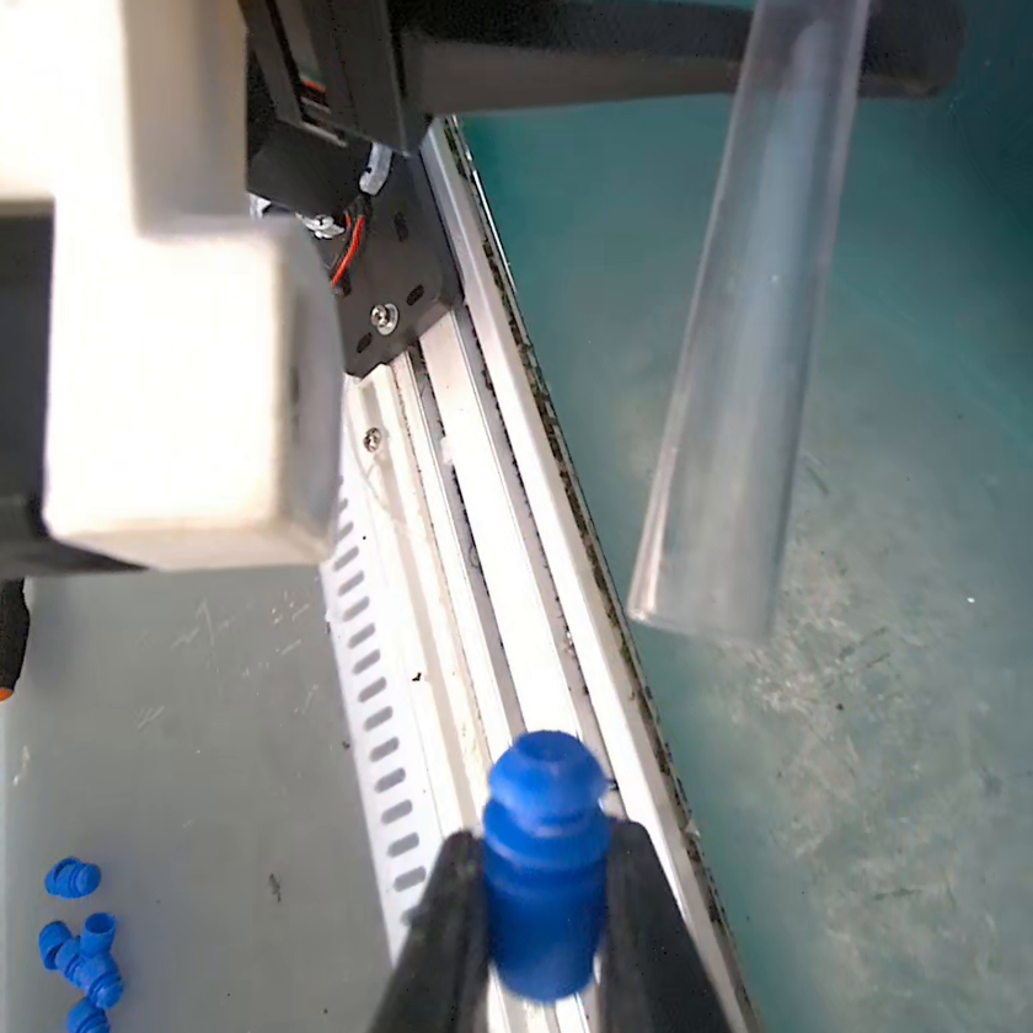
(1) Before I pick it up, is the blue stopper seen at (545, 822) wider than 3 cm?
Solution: no
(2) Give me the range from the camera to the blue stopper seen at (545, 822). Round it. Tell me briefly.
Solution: 8 cm or so.
